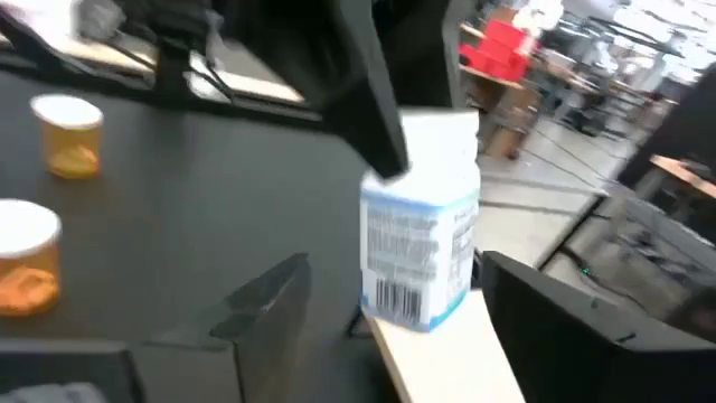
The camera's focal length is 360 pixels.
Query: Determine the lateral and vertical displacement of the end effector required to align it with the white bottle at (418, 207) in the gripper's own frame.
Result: Right 10 mm and up 11 mm.
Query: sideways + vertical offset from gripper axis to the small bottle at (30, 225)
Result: Left 219 mm and down 37 mm.
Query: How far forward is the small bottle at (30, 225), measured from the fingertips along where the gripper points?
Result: 112 mm.
